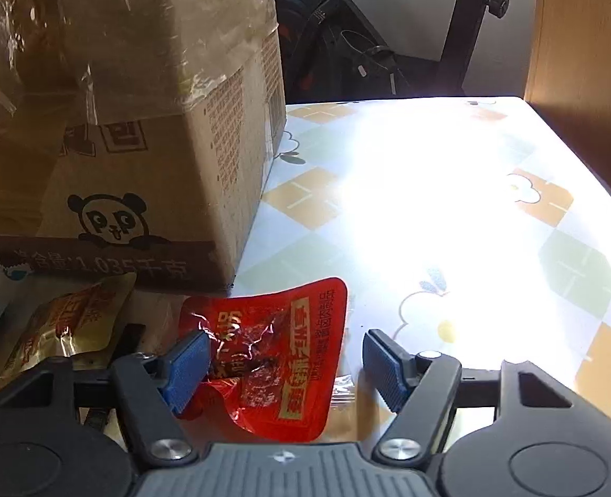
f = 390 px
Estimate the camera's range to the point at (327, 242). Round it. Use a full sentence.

The z-distance from the camera to the point at (327, 242) is 22 centimeters.

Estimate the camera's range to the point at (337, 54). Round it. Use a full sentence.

The z-distance from the camera to the point at (337, 54) is 76 centimeters.

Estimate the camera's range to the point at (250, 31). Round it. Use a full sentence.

The z-distance from the camera to the point at (250, 31) is 20 centimeters.

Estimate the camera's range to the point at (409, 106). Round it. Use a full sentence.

The z-distance from the camera to the point at (409, 106) is 38 centimeters.

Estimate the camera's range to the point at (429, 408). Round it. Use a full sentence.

The z-distance from the camera to the point at (429, 408) is 7 centimeters.

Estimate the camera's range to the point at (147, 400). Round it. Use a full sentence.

The z-distance from the camera to the point at (147, 400) is 7 centimeters.

